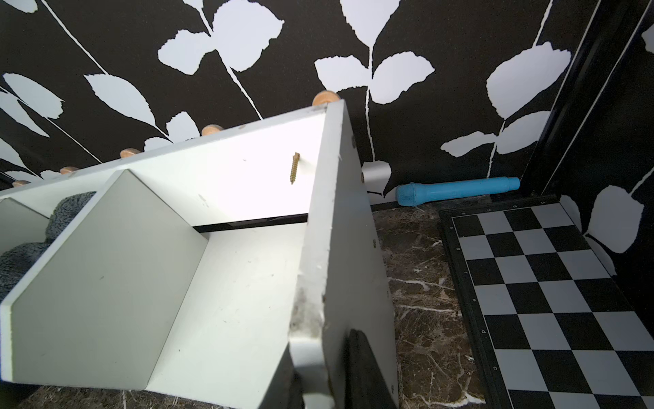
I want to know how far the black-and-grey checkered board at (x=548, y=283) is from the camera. Maybe 317 mm.
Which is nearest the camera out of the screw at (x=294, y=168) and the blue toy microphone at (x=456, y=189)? The screw sits closer.
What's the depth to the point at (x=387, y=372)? The camera is 166 mm from the point at (x=387, y=372).
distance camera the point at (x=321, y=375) Somewhere near 68 mm.
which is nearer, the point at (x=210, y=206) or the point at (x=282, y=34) The point at (x=210, y=206) is nearer the lens.
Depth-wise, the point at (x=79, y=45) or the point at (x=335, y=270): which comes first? That would be the point at (x=335, y=270).
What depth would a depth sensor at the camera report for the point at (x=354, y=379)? Looks like 74 mm.
